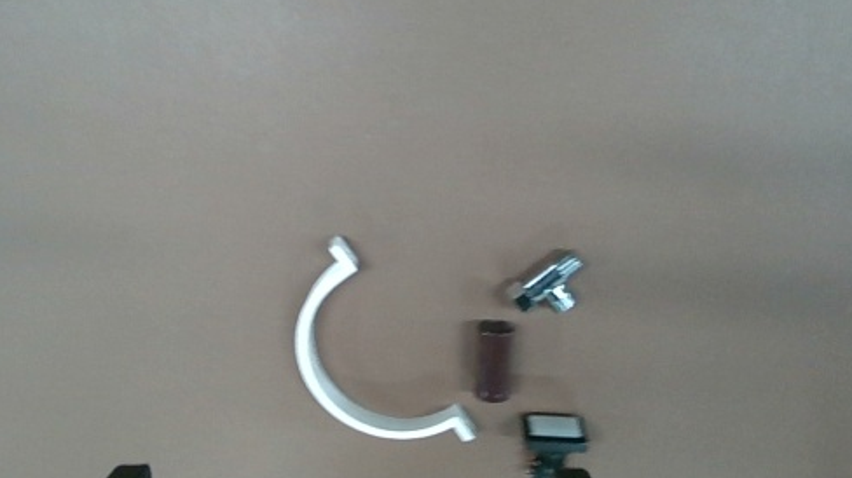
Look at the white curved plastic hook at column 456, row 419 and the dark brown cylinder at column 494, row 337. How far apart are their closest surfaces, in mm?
19 mm

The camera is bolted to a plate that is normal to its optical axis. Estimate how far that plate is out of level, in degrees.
14 deg

